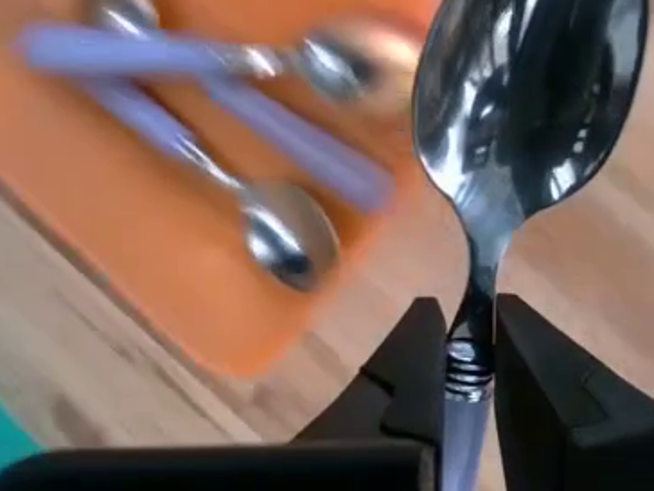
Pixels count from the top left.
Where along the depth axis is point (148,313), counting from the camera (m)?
0.269 metres.

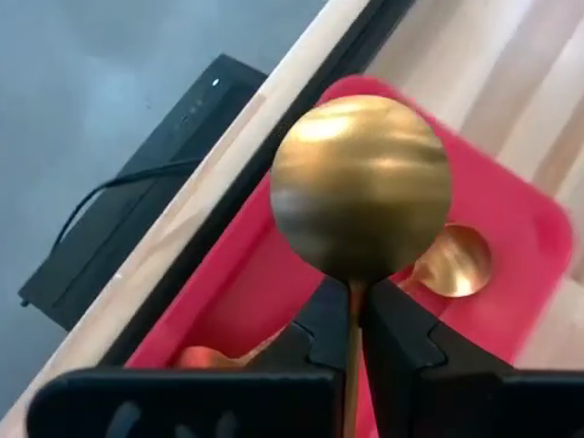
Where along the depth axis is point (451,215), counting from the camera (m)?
0.209 metres.

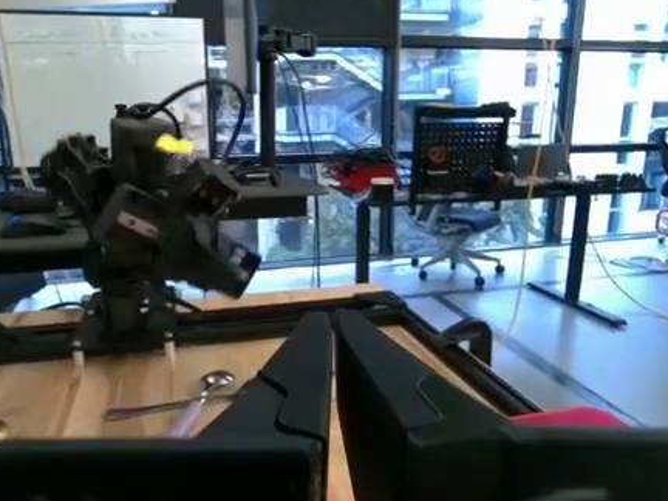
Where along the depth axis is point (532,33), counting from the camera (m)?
3.850 metres.

